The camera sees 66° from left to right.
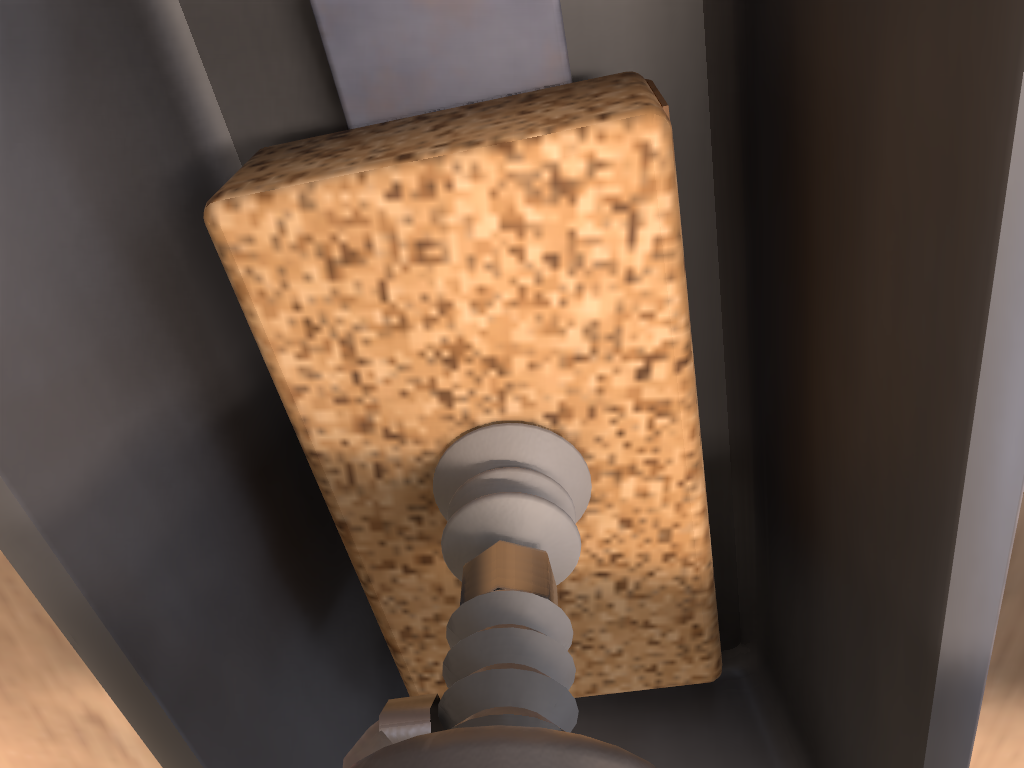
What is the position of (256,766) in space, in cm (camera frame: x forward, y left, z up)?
(14.2, 4.6, -6.9)

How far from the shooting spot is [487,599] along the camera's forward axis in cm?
9.5

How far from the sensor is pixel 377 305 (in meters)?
0.108

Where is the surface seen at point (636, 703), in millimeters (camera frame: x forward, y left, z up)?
(212, -34, -86)

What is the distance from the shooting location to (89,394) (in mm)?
110

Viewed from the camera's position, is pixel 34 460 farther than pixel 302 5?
No

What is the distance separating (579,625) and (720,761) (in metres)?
0.084

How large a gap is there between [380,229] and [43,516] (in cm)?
5.7

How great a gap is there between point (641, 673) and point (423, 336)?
0.082 metres

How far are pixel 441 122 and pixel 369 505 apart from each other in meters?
0.061

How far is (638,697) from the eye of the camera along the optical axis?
0.213 m

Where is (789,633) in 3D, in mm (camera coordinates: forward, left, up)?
(181, -64, -58)

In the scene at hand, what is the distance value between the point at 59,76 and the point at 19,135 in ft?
0.042

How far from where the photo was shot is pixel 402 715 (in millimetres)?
89

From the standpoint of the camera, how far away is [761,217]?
13.8 cm

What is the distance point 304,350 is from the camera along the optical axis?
11.2 cm

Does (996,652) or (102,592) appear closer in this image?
(102,592)

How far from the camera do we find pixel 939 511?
3.97 inches

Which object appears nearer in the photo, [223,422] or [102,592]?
[102,592]

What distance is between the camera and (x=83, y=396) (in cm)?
10.9

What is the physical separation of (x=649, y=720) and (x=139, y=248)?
0.168 m

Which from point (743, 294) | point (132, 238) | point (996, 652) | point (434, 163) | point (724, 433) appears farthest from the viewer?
point (996, 652)

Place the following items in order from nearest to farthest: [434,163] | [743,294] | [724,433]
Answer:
1. [434,163]
2. [743,294]
3. [724,433]
